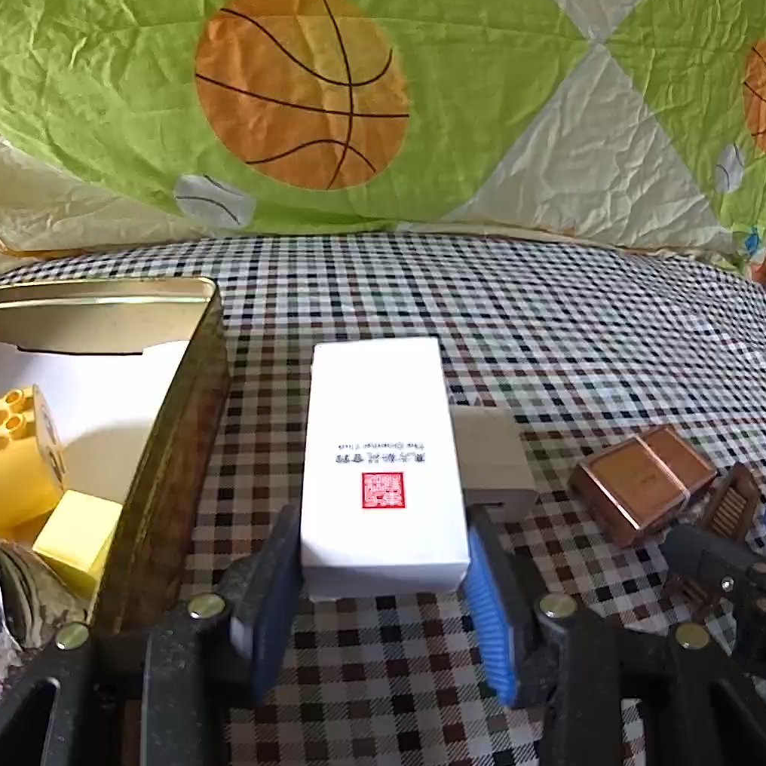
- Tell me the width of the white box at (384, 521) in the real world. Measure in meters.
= 0.040
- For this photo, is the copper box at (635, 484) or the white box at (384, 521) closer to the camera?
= white box
